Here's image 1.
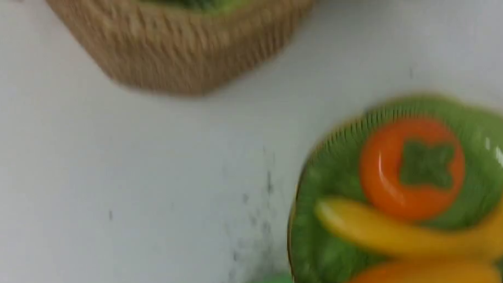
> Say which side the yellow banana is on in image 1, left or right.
Right.
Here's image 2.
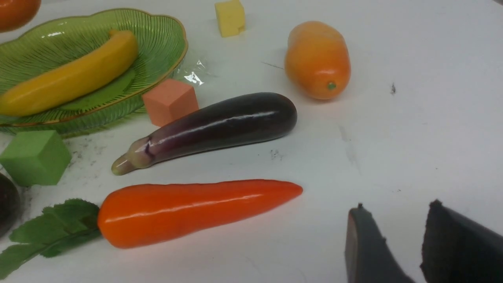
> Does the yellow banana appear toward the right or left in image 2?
Left.
